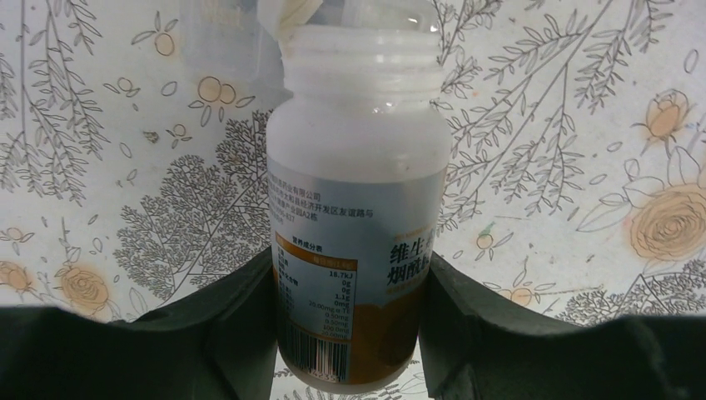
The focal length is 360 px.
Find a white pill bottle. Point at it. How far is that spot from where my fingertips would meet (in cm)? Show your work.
Where the fingertips would meet: pixel (349, 249), depth ≈ 14.9 cm
White pill bottle: pixel (359, 137), depth ≈ 7.8 cm
Forward = object depth - fingertip depth = 7.8 - 14.9 = -7.1 cm
Right of the fingertips ≈ 0.3 cm
Down from the fingertips ≈ -3.3 cm
Straight-line distance = √(forward² + right² + down²) = √((-7.1)² + 0.3² + (-3.3)²) = 7.8 cm
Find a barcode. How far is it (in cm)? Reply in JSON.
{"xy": [320, 356], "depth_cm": 10.4}
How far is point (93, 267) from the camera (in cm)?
19.6
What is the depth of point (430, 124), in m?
0.085
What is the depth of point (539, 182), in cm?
16.4
